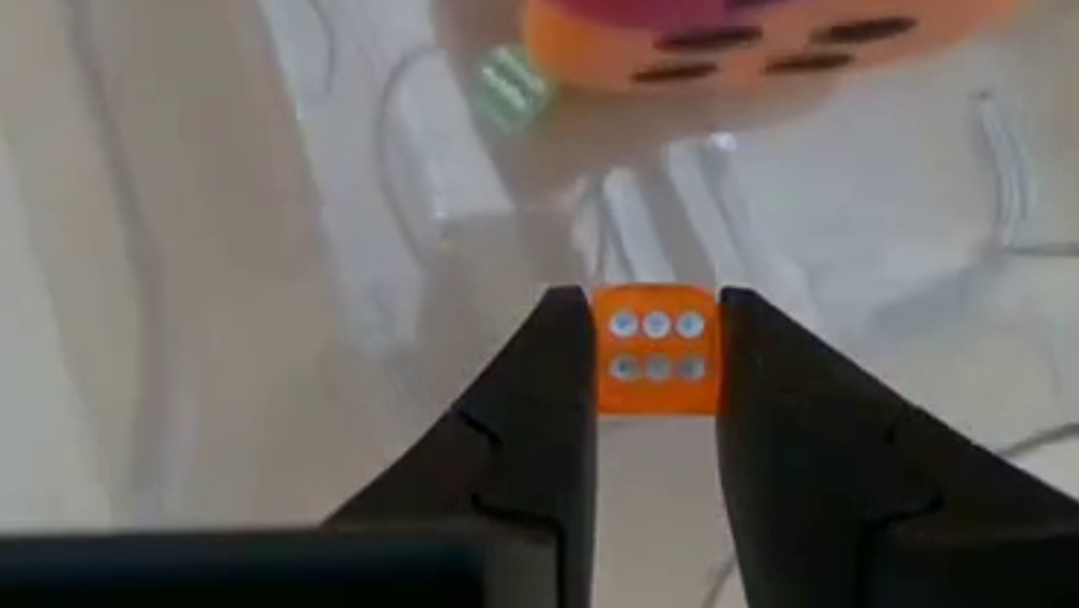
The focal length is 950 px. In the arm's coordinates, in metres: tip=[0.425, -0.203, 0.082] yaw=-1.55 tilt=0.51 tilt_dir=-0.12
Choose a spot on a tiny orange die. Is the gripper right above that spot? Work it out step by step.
Tiny orange die: pixel (655, 353)
Spot straight below the gripper: (664, 333)
Error right in the image: about -0.002 m
Error up in the image: about -0.002 m
Image right, in the arm's axes = (cos(yaw), sin(yaw)) = (cos(-1.55), sin(-1.55)) = (0.021, -1.000)
Image up, in the arm's axes = (-sin(yaw), cos(yaw)) = (1.000, 0.021)
Move = error right * image right + error up * image up = -0.002 * (0.021, -1.000) + (-0.002) * (1.000, 0.021) = (-0.002, 0.002) m
New position = tip + move = (0.425, -0.203) + (-0.002, 0.002) = (0.423, -0.201) m
Distance to move = sqrt((-0.002)^2 + 0.002^2) = 0.003 m
Lined up (within 0.02 m)? 0.003 < 0.02, so yes
